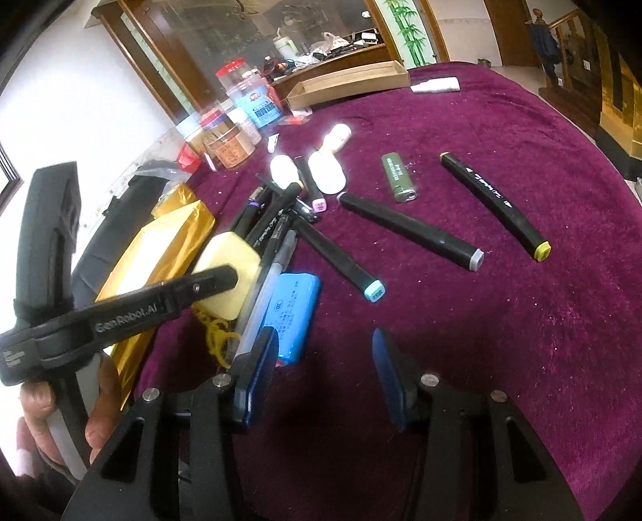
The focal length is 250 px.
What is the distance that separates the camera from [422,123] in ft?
0.95

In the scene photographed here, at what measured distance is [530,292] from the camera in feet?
0.38

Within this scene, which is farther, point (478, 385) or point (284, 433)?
point (284, 433)

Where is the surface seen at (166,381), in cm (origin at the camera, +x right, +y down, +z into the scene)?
(-16.0, 11.4, 19.7)

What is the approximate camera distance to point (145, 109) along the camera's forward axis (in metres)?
1.21

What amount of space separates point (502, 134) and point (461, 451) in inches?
13.01

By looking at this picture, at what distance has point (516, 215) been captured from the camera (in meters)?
0.14

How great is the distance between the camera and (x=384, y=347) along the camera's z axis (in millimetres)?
100

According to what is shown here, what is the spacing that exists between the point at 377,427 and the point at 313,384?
5.0 cm

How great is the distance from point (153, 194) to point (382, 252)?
1554mm

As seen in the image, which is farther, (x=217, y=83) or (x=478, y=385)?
(x=217, y=83)

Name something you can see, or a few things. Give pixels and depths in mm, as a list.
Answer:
- yellow case (231,260): 180 mm
- green lighter (396,176): 217 mm
- purple cloth (482,341): 116 mm
- flat blue pack (297,316): 164 mm

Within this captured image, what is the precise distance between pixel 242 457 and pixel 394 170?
0.28 meters

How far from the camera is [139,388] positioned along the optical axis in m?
0.20

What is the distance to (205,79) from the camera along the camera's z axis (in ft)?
3.96

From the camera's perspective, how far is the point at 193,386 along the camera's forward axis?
7.10 inches

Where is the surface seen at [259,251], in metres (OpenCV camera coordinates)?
(-0.060, -0.018, 0.225)

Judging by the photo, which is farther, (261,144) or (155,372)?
(261,144)
